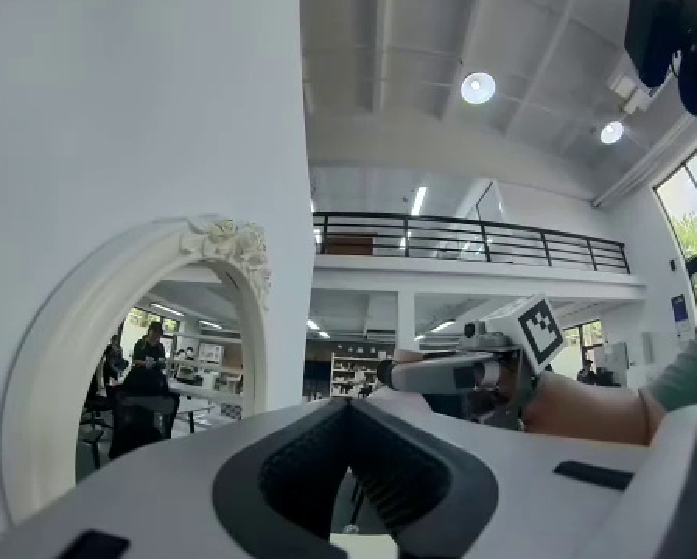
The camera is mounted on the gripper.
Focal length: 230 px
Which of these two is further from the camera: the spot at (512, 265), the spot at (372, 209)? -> spot at (372, 209)
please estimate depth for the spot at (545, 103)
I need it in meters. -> 3.02
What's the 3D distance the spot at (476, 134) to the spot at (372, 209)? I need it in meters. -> 2.66
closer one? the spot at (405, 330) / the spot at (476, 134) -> spot at (405, 330)
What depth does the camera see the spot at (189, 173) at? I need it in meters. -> 0.24
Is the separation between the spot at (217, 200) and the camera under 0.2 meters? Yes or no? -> No.
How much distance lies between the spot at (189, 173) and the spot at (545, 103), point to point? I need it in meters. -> 5.77
